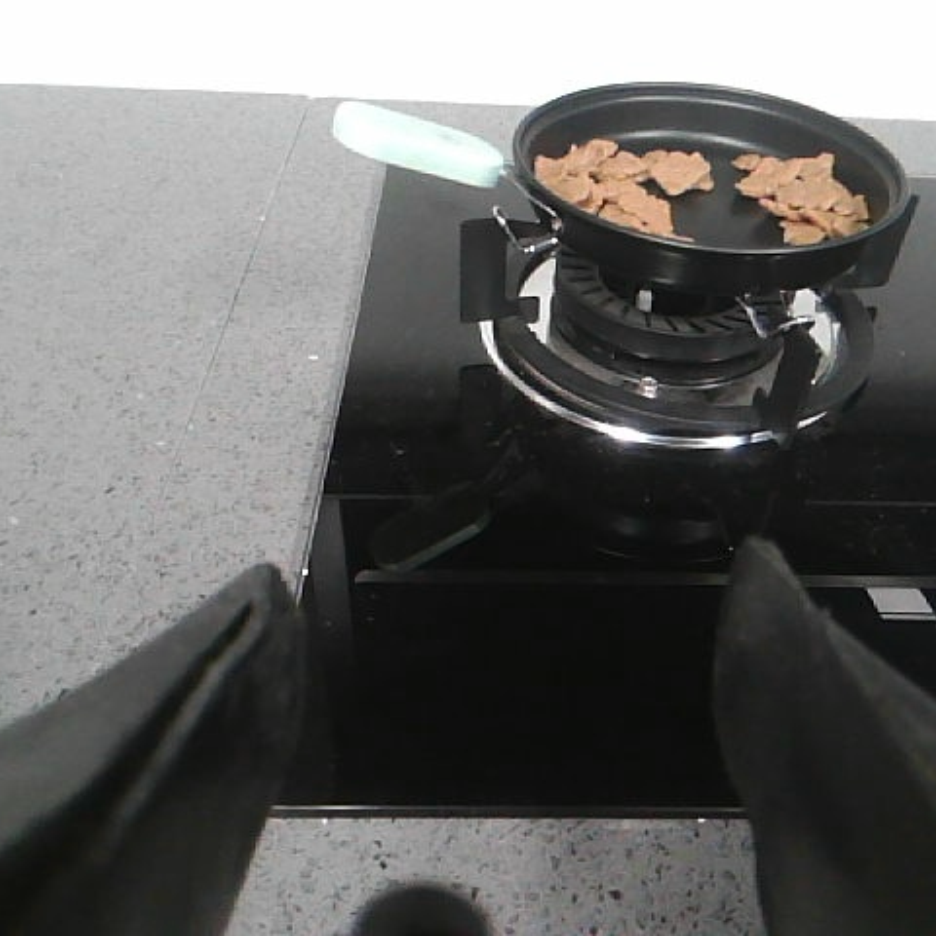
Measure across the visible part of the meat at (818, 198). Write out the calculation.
True size ≈ 4.5 cm
Endpoints: (757, 198), (864, 198)
Size in the image = 864 − 757 = 107 px
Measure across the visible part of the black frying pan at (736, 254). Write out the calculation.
True size ≈ 20.9 cm
Endpoints: (368, 155), (911, 210)
Size in the image = √((911 − 368)² + (210 − 155)²) = 546 px
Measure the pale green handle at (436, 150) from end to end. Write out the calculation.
True size ≈ 6.2 cm
Endpoints: (335, 120), (501, 170)
Size in the image = √((501 − 335)² + (170 − 120)²) = 173 px
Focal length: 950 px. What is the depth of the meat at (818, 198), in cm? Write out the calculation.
Depth = focal length × true size / size in the image = 950 × 4.5 / 107 = 40.0 cm
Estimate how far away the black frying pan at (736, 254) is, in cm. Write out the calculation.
Depth = focal length × true size / size in the image = 950 × 20.9 / 546 = 36.4 cm
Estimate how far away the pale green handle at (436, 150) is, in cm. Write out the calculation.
Depth = focal length × true size / size in the image = 950 × 6.2 / 173 = 34.0 cm
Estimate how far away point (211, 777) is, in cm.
9.0
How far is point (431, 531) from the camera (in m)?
0.35
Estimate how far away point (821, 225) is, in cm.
39.7
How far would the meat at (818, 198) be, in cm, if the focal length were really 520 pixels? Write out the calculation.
Depth = focal length × true size / size in the image = 520 × 4.5 / 107 = 21.9 cm
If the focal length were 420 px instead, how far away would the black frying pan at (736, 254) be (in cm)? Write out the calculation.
Depth = focal length × true size / size in the image = 420 × 20.9 / 546 = 16.1 cm
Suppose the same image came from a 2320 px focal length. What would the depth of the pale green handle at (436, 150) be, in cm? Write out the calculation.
Depth = focal length × true size / size in the image = 2320 × 6.2 / 173 = 83.1 cm
